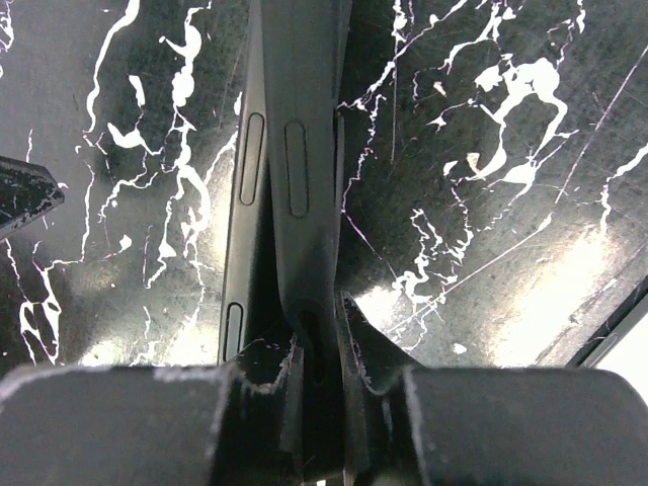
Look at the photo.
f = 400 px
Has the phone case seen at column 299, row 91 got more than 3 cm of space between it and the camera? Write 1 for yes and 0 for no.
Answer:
1
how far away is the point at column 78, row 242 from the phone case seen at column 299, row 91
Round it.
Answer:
17 cm
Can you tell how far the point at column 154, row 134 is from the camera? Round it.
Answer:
16 cm
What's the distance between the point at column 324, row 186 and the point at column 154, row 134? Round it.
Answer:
11 cm
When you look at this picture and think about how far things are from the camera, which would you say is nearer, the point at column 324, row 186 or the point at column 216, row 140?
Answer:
the point at column 324, row 186
